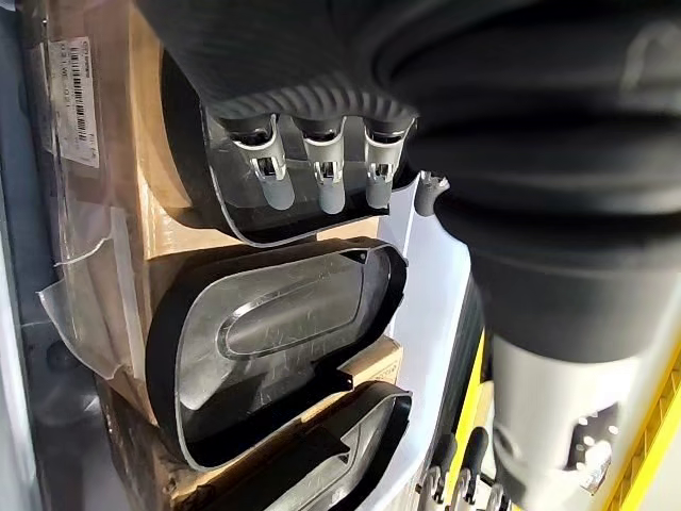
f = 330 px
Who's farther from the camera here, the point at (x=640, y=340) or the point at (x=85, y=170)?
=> point at (x=85, y=170)
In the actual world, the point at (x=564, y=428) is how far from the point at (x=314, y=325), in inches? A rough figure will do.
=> 10
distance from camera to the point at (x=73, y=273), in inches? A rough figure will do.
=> 9
